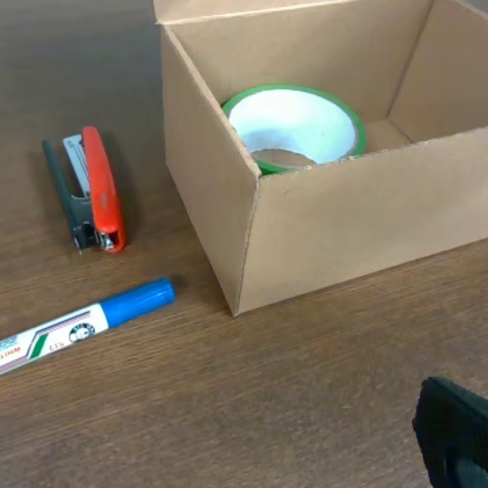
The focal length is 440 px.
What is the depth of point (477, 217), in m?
0.255
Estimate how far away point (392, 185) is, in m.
0.190
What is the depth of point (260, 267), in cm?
21.0
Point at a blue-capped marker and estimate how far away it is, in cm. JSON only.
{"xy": [52, 336], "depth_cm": 21.6}
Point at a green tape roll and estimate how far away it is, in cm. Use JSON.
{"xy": [286, 117], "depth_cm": 28.1}
